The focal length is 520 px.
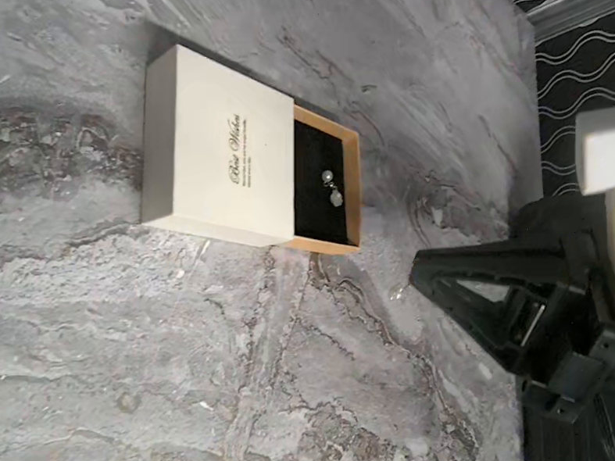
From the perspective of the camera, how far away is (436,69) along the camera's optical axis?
59.8 cm

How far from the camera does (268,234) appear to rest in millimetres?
333

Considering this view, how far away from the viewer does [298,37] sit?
43.8cm

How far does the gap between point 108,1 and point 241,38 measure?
9.9 cm

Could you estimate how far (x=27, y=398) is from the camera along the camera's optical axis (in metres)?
0.249

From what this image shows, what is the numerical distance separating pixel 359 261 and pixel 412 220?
0.311ft

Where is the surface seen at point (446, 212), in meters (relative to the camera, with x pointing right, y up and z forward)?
(0.148, 0.016, 0.571)

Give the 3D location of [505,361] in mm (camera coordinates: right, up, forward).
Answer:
(121, -76, 318)

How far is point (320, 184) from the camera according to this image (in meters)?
0.391

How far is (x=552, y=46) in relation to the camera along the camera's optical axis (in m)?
0.880

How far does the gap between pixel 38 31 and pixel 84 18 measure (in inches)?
1.14

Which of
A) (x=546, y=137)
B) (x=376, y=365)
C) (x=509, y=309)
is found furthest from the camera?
(x=546, y=137)

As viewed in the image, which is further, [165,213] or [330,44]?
[330,44]

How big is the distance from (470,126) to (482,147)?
0.034 meters

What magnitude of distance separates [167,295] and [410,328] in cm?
26.1

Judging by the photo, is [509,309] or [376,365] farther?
[376,365]

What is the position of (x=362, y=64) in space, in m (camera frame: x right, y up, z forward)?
(0.049, 0.137, 0.497)

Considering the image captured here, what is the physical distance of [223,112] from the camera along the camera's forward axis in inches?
12.76

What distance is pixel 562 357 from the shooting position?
286 millimetres

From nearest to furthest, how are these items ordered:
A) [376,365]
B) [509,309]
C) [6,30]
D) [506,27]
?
[6,30] < [509,309] < [376,365] < [506,27]

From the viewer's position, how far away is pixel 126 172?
1.014ft

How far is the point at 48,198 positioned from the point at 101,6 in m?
0.114

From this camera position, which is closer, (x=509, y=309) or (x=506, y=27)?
(x=509, y=309)
